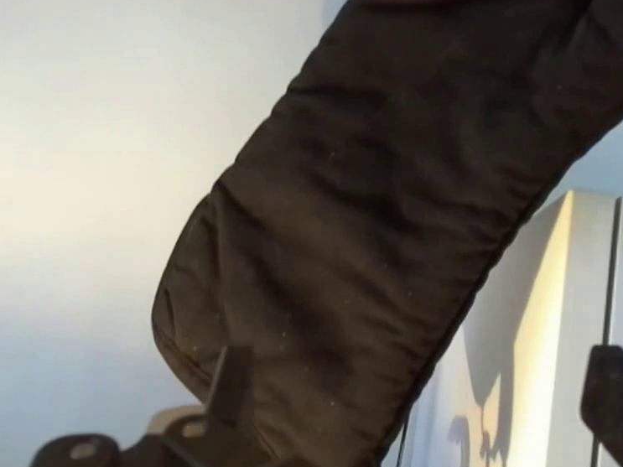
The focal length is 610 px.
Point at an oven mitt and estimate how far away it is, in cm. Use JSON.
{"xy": [353, 225], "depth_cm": 27.1}
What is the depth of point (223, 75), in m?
0.625
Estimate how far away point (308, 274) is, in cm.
27.9
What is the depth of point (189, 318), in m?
0.301
